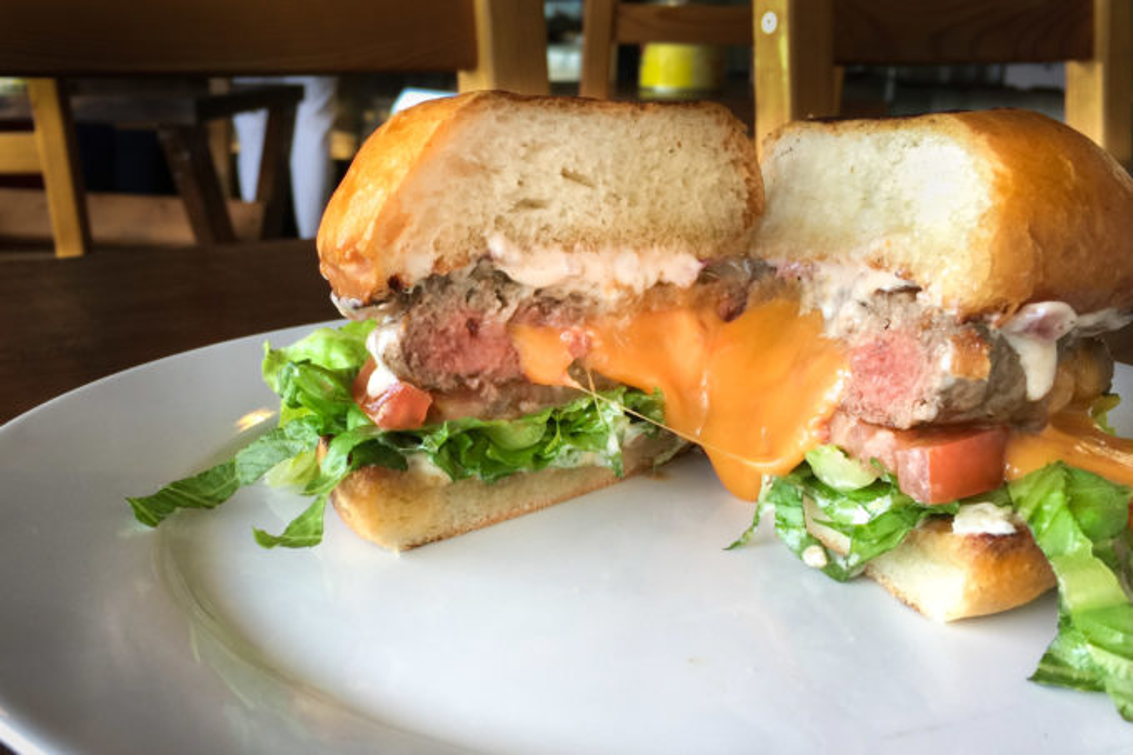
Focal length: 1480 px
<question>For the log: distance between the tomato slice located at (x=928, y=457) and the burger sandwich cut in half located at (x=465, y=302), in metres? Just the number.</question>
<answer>0.104</answer>
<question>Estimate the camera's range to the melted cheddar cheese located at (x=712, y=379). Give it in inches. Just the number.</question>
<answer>13.3</answer>
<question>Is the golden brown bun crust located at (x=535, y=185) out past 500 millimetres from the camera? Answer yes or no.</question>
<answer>no</answer>
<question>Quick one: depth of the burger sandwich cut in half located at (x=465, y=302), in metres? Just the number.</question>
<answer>0.324</answer>
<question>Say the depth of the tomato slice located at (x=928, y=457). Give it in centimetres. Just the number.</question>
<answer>28.9</answer>
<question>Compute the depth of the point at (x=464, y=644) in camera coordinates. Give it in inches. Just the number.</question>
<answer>11.0</answer>
